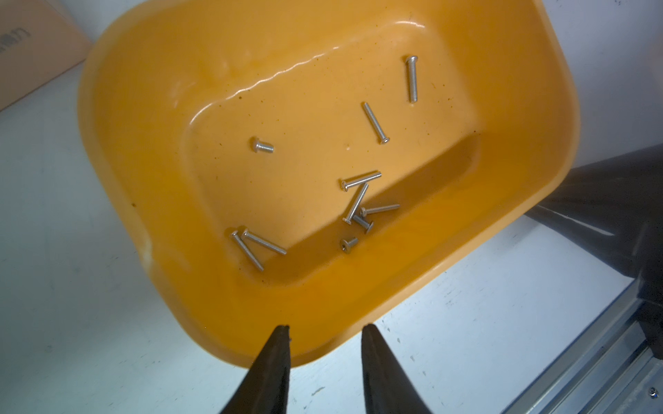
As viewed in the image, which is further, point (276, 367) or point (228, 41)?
point (228, 41)

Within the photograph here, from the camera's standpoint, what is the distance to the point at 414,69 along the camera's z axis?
184mm

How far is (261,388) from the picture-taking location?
6.3 cm

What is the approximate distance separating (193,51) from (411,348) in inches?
9.41

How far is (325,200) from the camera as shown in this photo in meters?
0.17

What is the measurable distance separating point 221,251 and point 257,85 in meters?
0.11

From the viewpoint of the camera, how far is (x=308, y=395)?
0.17m

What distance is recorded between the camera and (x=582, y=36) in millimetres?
232

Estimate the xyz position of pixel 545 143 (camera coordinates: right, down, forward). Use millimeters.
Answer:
(142, -37, 151)

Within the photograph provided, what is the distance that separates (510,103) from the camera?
17.0 cm

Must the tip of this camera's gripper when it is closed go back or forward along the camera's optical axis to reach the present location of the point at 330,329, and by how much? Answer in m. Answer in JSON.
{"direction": "forward", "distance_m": 0.018}

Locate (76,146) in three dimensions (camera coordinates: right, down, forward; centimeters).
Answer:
(-15.9, -3.4, 14.6)

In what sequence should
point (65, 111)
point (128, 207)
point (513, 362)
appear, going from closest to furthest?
point (128, 207) < point (65, 111) < point (513, 362)

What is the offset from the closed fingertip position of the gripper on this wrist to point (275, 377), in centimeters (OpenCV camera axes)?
(-1.6, 0.0, -2.4)

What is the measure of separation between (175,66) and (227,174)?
0.207 ft

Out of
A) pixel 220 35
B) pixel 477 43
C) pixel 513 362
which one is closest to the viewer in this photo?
pixel 220 35

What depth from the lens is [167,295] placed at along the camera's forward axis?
0.313 feet

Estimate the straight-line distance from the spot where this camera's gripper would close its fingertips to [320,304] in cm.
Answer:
4.3

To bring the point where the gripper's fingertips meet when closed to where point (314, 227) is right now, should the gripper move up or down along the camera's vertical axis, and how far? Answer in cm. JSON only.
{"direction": "up", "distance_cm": 3.4}

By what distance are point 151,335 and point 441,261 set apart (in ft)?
0.60

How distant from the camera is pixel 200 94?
0.15 m

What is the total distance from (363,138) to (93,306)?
20.9 cm

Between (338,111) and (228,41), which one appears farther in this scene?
(338,111)

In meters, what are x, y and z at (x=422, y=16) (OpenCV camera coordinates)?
(0.076, -0.141, 0.186)

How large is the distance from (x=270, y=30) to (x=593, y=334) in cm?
37.0

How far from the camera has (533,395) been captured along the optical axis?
0.682 feet

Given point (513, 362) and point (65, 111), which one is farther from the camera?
point (513, 362)
